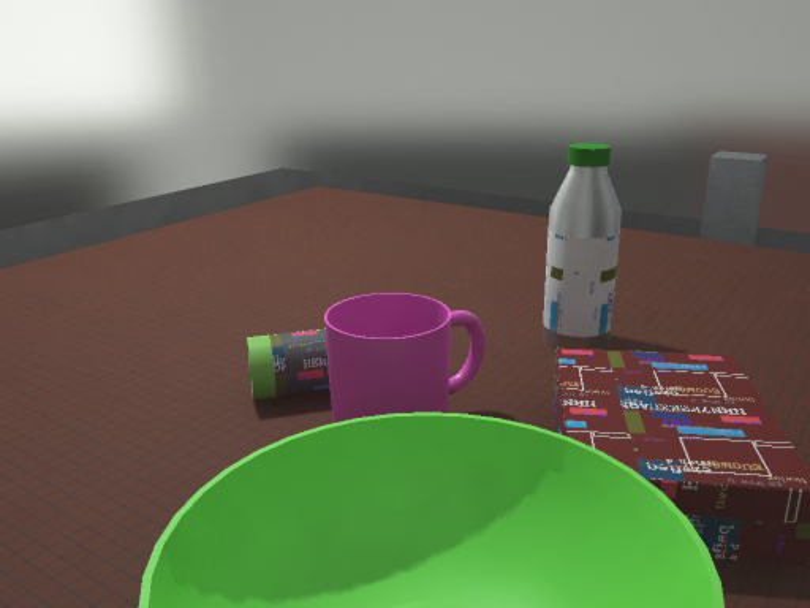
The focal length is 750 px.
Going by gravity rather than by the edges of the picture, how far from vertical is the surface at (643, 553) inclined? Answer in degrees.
25°.
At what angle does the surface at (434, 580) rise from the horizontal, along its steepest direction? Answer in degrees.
14°.
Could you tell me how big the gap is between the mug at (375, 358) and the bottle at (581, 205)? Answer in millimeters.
106 mm.
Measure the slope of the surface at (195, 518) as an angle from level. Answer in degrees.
75°.
